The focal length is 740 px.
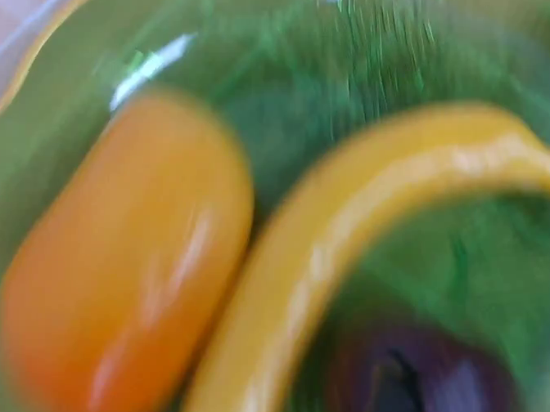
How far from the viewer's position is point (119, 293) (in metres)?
0.240

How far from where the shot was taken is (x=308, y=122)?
0.306m

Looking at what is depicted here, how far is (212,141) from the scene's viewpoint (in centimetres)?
26.7

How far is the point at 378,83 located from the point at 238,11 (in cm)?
6.3

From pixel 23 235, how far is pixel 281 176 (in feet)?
0.320

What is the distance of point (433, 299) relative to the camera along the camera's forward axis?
0.277m

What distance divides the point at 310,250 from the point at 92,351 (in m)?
0.075

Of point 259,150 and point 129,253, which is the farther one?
point 259,150

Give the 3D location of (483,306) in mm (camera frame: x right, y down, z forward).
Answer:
(78, 38, 272)

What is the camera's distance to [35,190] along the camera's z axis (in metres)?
0.278

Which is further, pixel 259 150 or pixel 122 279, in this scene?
pixel 259 150

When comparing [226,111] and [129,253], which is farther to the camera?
[226,111]

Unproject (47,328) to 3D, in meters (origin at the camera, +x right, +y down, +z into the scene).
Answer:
(-0.070, 0.038, 0.238)

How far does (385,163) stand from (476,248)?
0.067m

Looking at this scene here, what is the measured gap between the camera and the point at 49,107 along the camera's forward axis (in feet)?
0.953

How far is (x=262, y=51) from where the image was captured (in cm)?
30.7

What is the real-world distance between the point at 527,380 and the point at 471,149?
86mm

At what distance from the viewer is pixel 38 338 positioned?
0.237m

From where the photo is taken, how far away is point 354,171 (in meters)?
0.238

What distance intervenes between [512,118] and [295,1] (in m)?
0.103

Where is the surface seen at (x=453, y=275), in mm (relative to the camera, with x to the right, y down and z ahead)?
(68, 27, 278)
